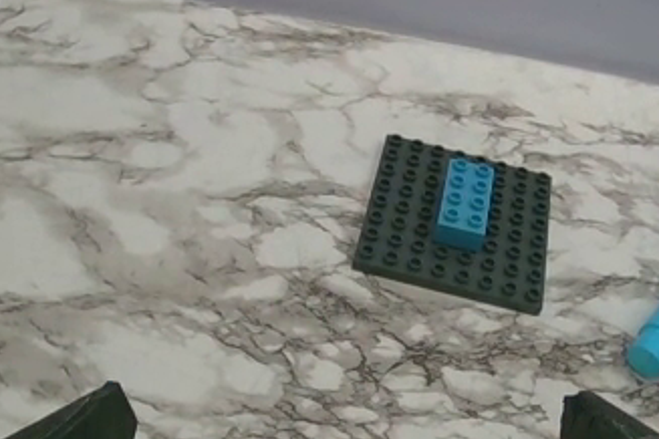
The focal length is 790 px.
What lateral offset separates the blue brick from the gripper's fingertips? Answer in a sentence.
Answer: The side-to-side move that centers the gripper on the blue brick is 0.068m to the right.
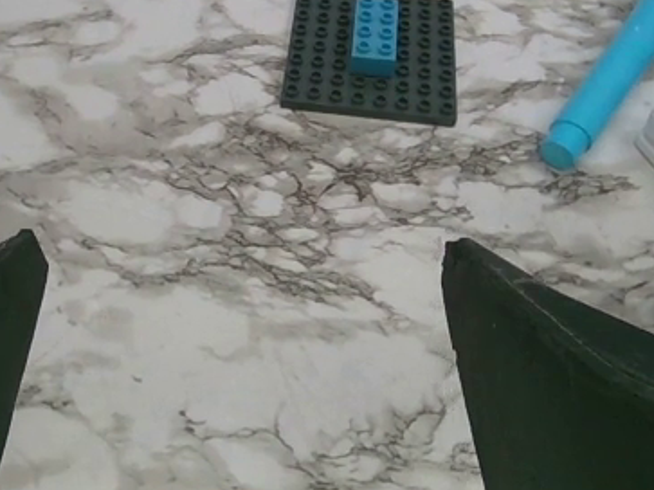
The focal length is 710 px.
What lateral offset separates the blue brick from the gripper's fingertips? Answer in a sentence.
Answer: The side-to-side move that centers the gripper on the blue brick is 0.087m to the right.
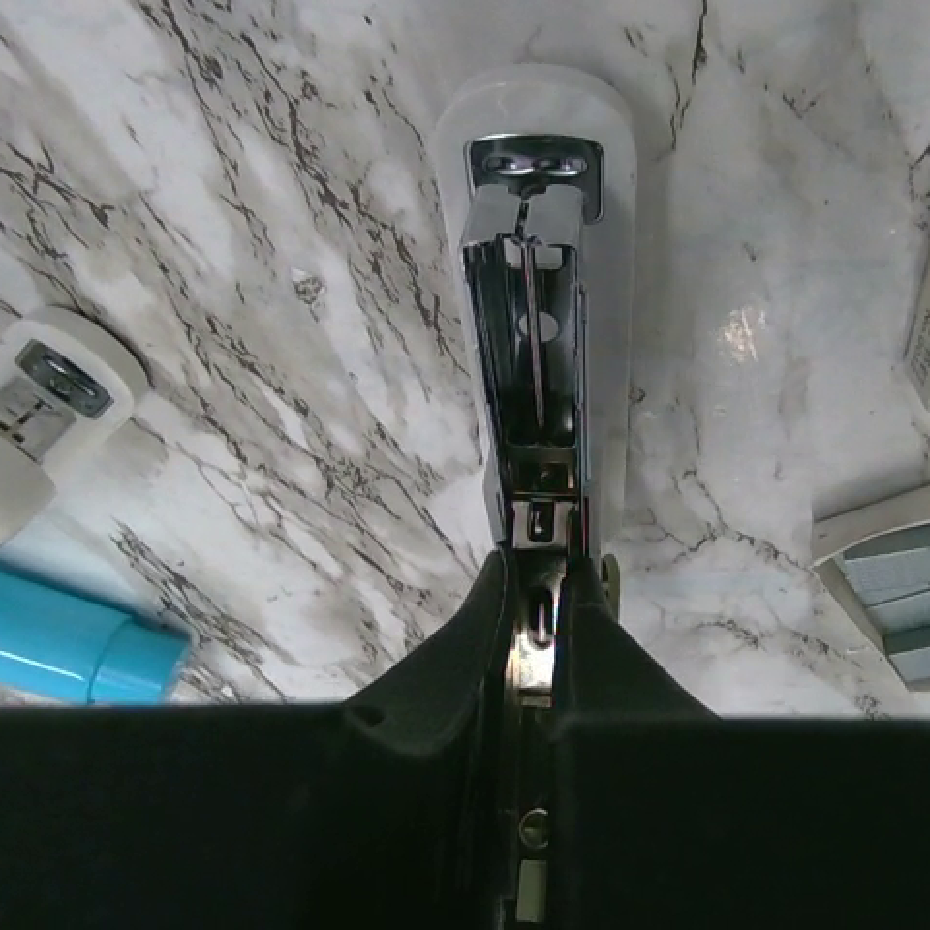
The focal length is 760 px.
What lateral offset separates the bright blue cylinder from the gripper's fingertips? Answer in a sentence.
Answer: The side-to-side move that centers the gripper on the bright blue cylinder is 0.162m to the left.
